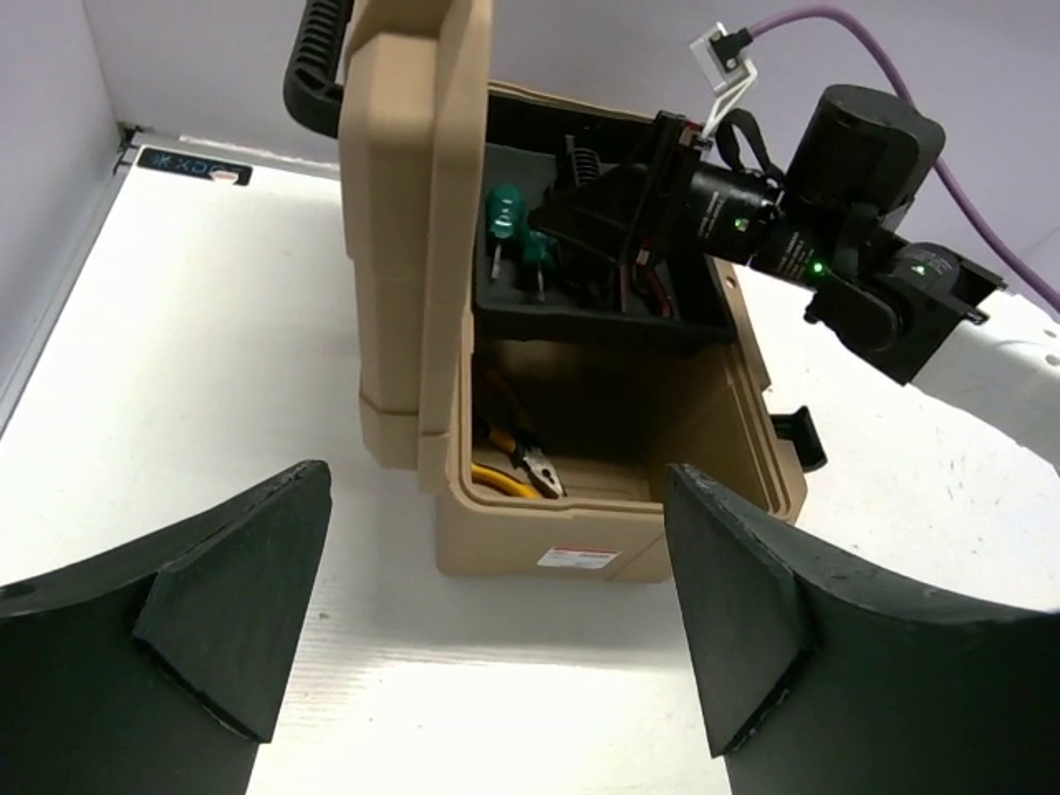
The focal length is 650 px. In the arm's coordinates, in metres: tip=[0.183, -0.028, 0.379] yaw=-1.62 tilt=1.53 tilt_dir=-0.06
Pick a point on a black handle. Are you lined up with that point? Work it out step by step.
Black handle: at (310, 90)
Spot straight below the gripper: (350, 743)
Gap right in the picture ≈ -0.086 m
Gap up in the picture ≈ 0.248 m
Picture right, in the arm's axes = (cos(yaw), sin(yaw)) = (cos(-1.62), sin(-1.62)) = (-0.049, -0.999)
Picture up, in the arm's axes = (-sin(yaw), cos(yaw)) = (0.999, -0.049)
Move = gap right × picture right + gap up × picture up = -0.086 × (-0.049, -0.999) + 0.248 × (0.999, -0.049) = (0.252, 0.074) m
Target = tip + move = (0.183, -0.028) + (0.252, 0.074) = (0.435, 0.046) m
Length of the move = √(0.252² + 0.074²) = 0.263 m
Lined up (within 0.02 m)? 0.263 ≥ 0.02, so no
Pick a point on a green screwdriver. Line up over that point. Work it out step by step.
Green screwdriver: at (505, 206)
Spot straight below the gripper: (350, 743)
Gap right in the picture ≈ 0.054 m
Gap up in the picture ≈ 0.383 m
Picture right, in the arm's axes = (cos(yaw), sin(yaw)) = (cos(-1.62), sin(-1.62)) = (-0.049, -0.999)
Picture up, in the arm's axes = (-sin(yaw), cos(yaw)) = (0.999, -0.049)
Move = gap right × picture right + gap up × picture up = 0.054 × (-0.049, -0.999) + 0.383 × (0.999, -0.049) = (0.380, -0.073) m
Target = tip + move = (0.183, -0.028) + (0.380, -0.073) = (0.563, -0.101) m
Length of the move = √(0.380² + (-0.073)²) = 0.387 m
Already lined up (within 0.02 m)? 0.387 ≥ 0.02, so no
